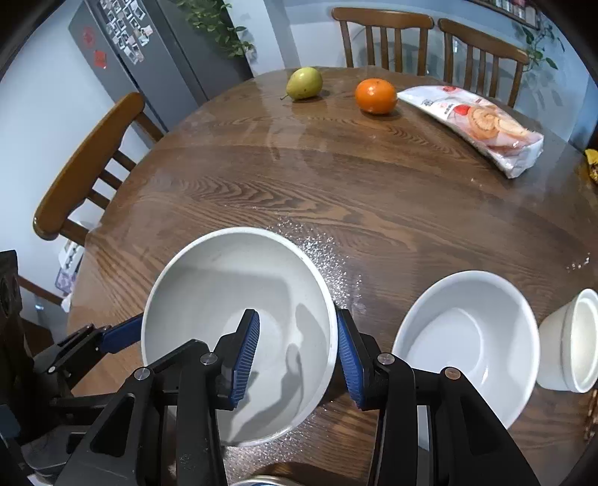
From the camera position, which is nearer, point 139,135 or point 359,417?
point 359,417

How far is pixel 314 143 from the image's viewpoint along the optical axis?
10.52 inches

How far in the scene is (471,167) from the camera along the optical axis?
20.3 centimetres

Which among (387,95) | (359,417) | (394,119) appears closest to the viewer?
(359,417)

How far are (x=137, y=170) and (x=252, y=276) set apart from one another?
1.309 feet

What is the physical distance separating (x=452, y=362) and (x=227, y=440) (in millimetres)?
166

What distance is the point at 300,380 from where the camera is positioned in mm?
143

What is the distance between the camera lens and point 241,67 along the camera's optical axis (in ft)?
3.283

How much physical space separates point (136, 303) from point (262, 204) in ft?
0.625

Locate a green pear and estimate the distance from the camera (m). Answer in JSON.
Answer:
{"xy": [305, 83], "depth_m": 0.291}

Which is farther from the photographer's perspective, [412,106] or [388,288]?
[412,106]

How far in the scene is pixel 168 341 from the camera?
155 mm

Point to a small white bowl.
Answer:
(572,340)

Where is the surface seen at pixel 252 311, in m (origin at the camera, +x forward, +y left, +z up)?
(0.114, 0.023, -0.029)

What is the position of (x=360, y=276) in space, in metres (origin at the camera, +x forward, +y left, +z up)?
(0.182, -0.051, -0.017)

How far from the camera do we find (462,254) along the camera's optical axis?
167 mm

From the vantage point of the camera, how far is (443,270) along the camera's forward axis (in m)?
0.166

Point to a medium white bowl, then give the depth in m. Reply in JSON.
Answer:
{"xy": [467, 336], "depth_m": 0.134}

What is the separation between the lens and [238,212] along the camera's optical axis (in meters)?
0.240

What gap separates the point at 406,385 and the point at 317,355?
7.9 cm
